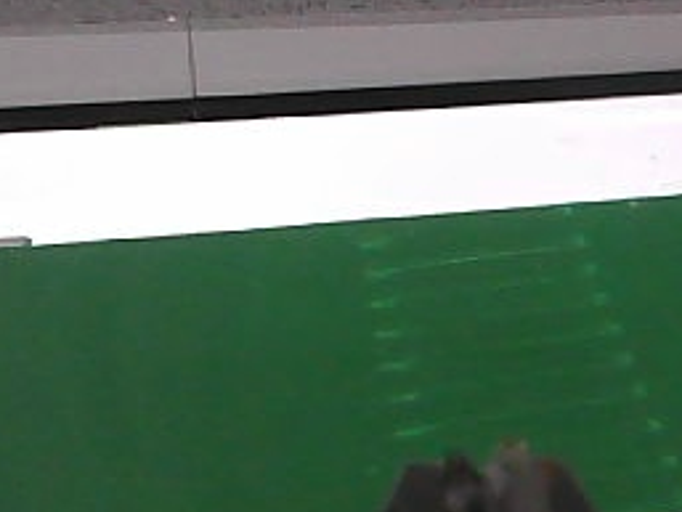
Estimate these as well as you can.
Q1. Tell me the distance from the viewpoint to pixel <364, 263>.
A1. 17.6 inches

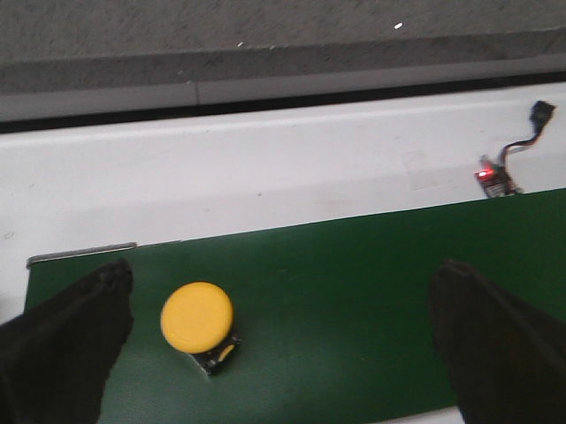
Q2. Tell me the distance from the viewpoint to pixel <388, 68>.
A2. 18.1 inches

